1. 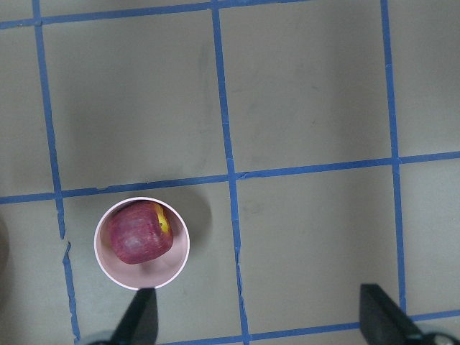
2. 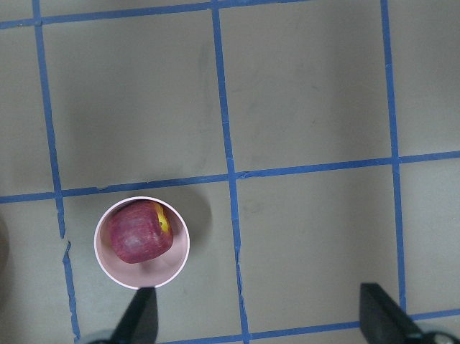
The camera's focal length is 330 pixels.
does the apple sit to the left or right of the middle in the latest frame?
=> left
